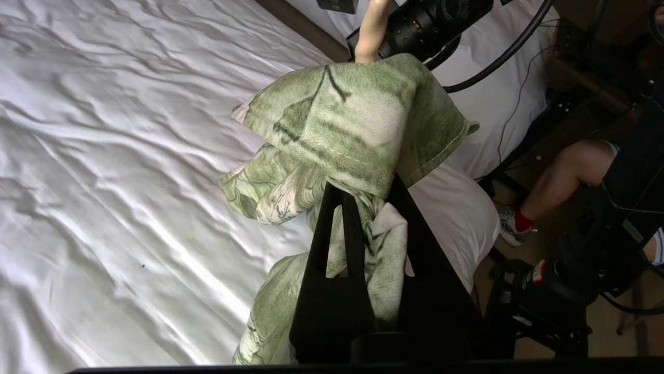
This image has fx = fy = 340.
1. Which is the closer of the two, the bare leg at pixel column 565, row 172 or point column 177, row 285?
The closer one is point column 177, row 285.
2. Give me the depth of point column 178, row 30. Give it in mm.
Estimated at 622 millimetres.
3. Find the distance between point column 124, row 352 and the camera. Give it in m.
Roughly 0.318 metres.
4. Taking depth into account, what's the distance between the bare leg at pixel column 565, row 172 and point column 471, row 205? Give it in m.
0.787 metres
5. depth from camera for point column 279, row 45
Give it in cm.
Estimated at 71.6 centimetres.
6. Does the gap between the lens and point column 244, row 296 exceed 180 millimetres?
yes
